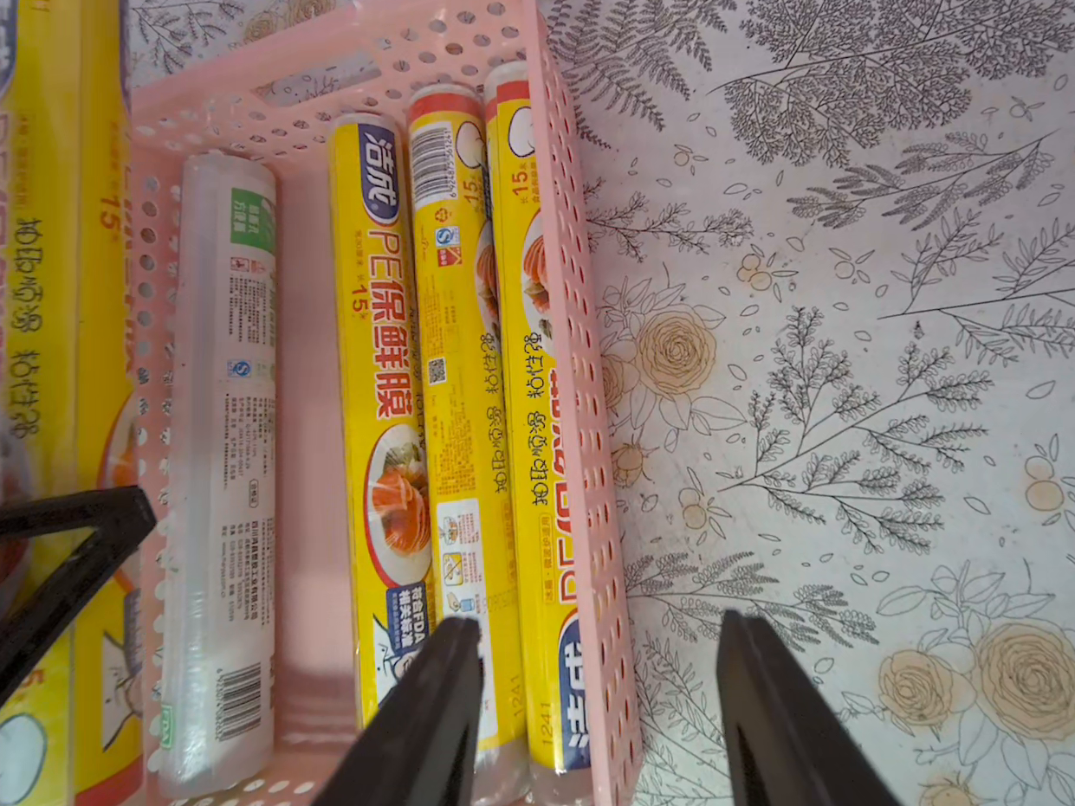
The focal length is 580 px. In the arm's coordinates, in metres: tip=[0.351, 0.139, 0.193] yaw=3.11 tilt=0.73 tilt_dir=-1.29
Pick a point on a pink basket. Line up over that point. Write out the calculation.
Pink basket: at (433, 29)
Going straight down, the gripper lands at: (703, 540)
Offset right in the image ≈ -0.106 m
Offset up in the image ≈ 0.208 m
Image right, in the arm's axes = (cos(yaw), sin(yaw)) = (cos(3.11), sin(3.11)) = (-1.000, 0.032)
Image up, in the arm's axes = (-sin(yaw), cos(yaw)) = (-0.032, -1.000)
Move = offset right × image right + offset up × image up = -0.106 × (-1.000, 0.032) + 0.208 × (-0.032, -1.000) = (0.099, -0.211) m
Target = tip + move = (0.351, 0.139) + (0.099, -0.211) = (0.450, -0.072) m
Length of the move = √(0.099² + (-0.211)²) = 0.233 m
Lined up before moving (within 0.02 m)? 0.233 ≥ 0.02, so no
